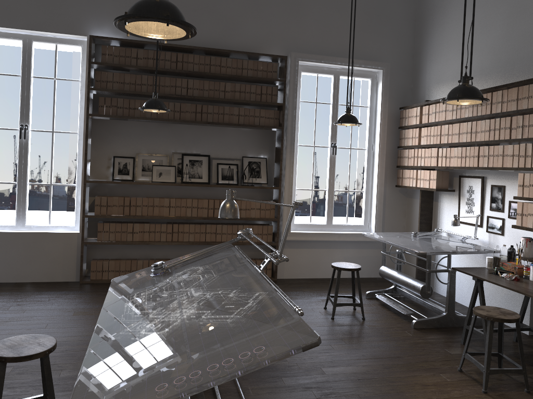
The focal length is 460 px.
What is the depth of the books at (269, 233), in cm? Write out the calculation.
Endpoints: (269, 224), (268, 242)
Real size ≈ 23.9 cm
Size in pixels = sqrt((269 - 268)^2 + (242 - 224)^2) = 18 px
Distance from the camera = focal length * real size / size in pixels = 460 * 23.9 / 18 = 610.8 cm
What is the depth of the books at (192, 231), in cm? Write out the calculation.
Endpoints: (192, 223), (191, 241)
Real size ≈ 23.7 cm
Size in pixels = sqrt((192 - 191)^2 + (241 - 223)^2) = 18 px
Distance from the camera = focal length * real size / size in pixels = 460 * 23.7 / 18 = 605.7 cm
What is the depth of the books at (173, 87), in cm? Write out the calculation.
Endpoints: (173, 77), (172, 94)
Real size ≈ 22.0 cm
Size in pixels = sqrt((173 - 172)^2 + (94 - 77)^2) = 17 px
Distance from the camera = focal length * real size / size in pixels = 460 * 22.0 / 17 = 595.3 cm
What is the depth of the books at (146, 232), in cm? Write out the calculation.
Endpoints: (147, 223), (146, 241)
Real size ≈ 23.4 cm
Size in pixels = sqrt((147 - 146)^2 + (241 - 223)^2) = 18 px
Distance from the camera = focal length * real size / size in pixels = 460 * 23.4 / 18 = 598.0 cm
